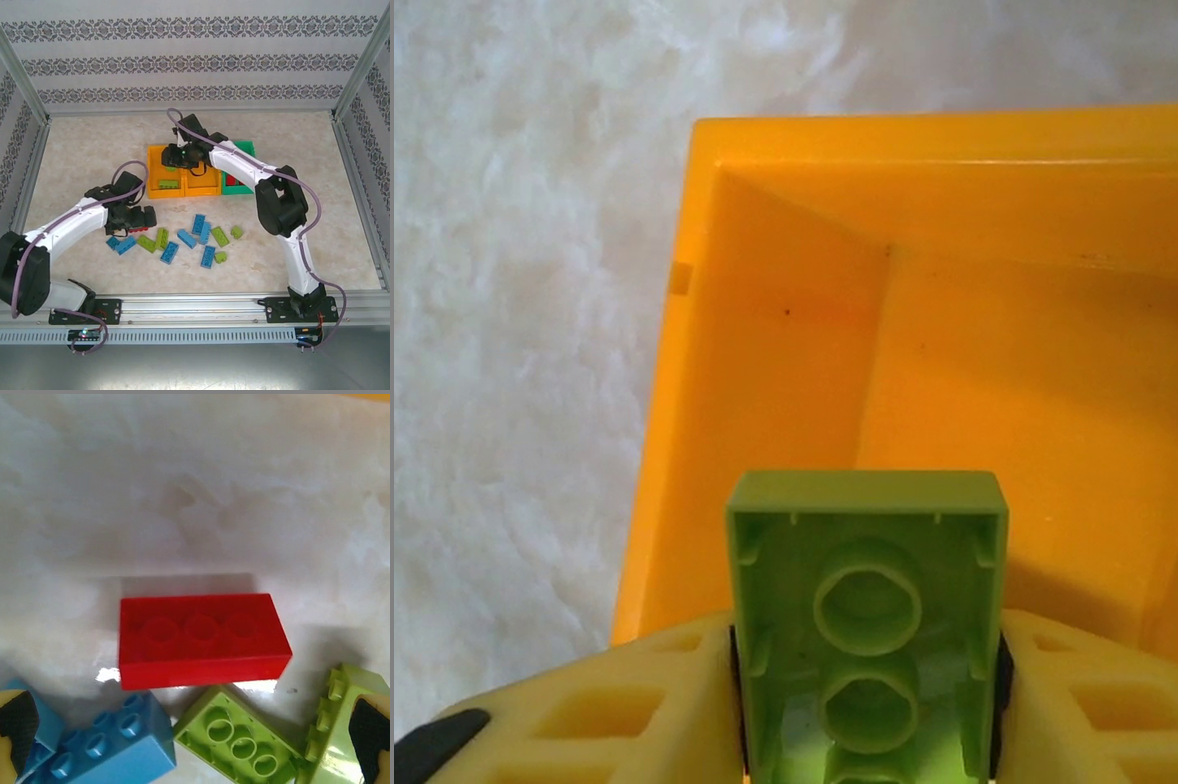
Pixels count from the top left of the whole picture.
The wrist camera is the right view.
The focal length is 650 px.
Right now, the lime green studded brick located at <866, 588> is 1.6 cm from the gripper tips.
